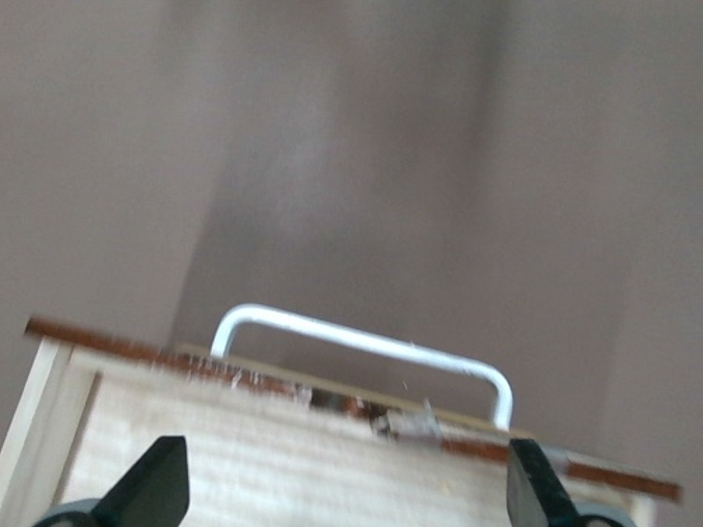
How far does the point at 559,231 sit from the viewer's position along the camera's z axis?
0.444 metres

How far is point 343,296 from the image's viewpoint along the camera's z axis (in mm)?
442

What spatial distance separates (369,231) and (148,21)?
262mm

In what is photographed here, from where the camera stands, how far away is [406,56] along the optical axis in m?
0.462

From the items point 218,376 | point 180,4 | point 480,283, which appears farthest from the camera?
point 180,4

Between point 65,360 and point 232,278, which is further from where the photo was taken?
point 232,278

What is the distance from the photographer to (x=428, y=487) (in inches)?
12.30

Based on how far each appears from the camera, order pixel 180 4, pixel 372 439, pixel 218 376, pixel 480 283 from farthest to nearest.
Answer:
pixel 180 4 > pixel 480 283 > pixel 372 439 > pixel 218 376

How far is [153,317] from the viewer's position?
444mm

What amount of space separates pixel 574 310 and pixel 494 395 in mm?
96

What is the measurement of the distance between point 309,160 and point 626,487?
1.069 ft

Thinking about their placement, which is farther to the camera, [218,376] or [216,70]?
[216,70]

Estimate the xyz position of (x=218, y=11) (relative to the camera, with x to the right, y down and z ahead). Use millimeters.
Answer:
(-114, -216, 470)

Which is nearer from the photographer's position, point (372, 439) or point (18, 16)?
point (372, 439)

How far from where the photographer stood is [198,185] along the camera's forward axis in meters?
0.454

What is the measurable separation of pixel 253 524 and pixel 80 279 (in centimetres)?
25.0

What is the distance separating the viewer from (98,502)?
0.121m

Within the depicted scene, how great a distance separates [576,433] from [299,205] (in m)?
0.291

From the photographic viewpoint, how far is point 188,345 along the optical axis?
44.0 centimetres

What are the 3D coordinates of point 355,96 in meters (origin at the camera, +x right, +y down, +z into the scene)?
(0.004, -0.142, 0.460)

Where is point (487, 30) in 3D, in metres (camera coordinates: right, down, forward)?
(0.118, -0.203, 0.464)

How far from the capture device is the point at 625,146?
450 millimetres

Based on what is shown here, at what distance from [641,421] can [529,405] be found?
0.306 ft
